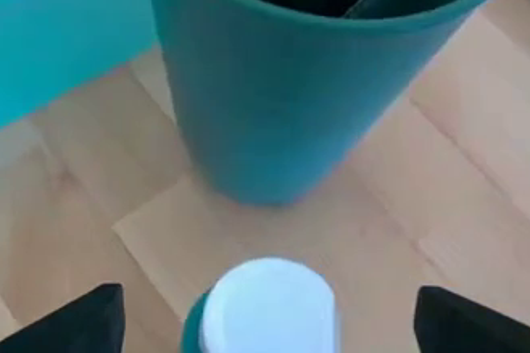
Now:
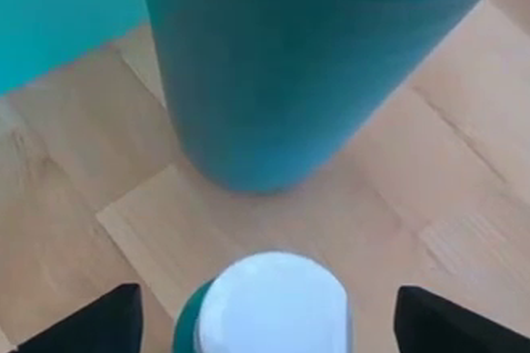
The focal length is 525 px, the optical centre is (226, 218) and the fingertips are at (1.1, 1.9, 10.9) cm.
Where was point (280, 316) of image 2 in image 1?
[274, 312]
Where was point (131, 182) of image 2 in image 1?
[147, 194]
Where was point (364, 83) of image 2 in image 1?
[356, 104]
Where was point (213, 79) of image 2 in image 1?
[220, 103]
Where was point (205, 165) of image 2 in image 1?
[215, 179]
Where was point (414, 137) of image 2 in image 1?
[413, 150]
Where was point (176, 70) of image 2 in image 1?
[187, 93]
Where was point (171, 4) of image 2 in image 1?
[181, 38]
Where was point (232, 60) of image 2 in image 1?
[237, 88]
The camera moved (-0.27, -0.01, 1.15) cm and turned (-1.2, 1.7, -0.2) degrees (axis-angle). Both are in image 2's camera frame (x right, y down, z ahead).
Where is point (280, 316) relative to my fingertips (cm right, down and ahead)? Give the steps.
Same point in image 1: (274, 312)
Lens distortion: small
Without the rotation = (274, 312) rotated by (1.2, -1.7, 0.2) degrees = (258, 301)
Disparity in x = 258 - 280 = -22 px
Pixels from centre = 258 - 226 = 32 px
Depth = (focal length * move right - pixels from centre * move ahead) / disparity = (525 * (-0.27) - 32 * 1.15) / (-22) = (-141.75 - 36.8) / (-22) = -178.55 / (-22) = 8.1 cm
Right of the camera = (x - centre x) * depth / focal length = (280 - 226) * 8.1 / 525 = 0.8 cm
Down from the camera = (y - centre y) * depth / focal length = (316 - 218) * 8.1 / 525 = 1.5 cm
Offset = (right, down, depth) - fingertips = (0.8, 1.5, 8.1) - (1.1, 1.9, 10.9) = (-0.3, -0.4, -2.8) cm
Would closing now pinch that exact spot? maybe
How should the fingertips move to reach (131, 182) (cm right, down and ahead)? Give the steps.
Same point in image 1: (147, 194)
Lens distortion: small
Without the rotation = (147, 194) rotated by (1.2, -1.7, 0.2) degrees = (131, 183)
Disparity in y = 183 - 182 = 1 px, too small to triangulate
Depth ~ 19.7 cm
Right of the camera = (x - centre x) * depth / focal length = (131 - 226) * 19.7 / 525 = -3.6 cm
Down from the camera = (y - centre y) * depth / focal length = (182 - 218) * 19.7 / 525 = -1.4 cm
Offset = (right, down, depth) - fingertips = (-3.6, -1.4, 19.7) - (1.1, 1.9, 10.9) = (-4.7, -3.3, 8.8) cm
Would closing now pinch that exact spot? no
